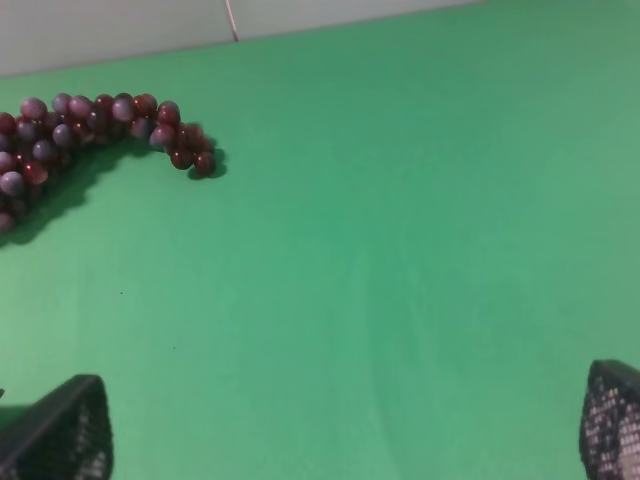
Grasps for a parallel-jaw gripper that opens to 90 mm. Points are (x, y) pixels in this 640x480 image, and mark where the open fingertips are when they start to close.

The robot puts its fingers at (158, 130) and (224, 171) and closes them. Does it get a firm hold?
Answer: No

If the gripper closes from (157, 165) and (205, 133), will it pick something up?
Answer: Yes

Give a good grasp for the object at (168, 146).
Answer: [[157, 170], [212, 135]]

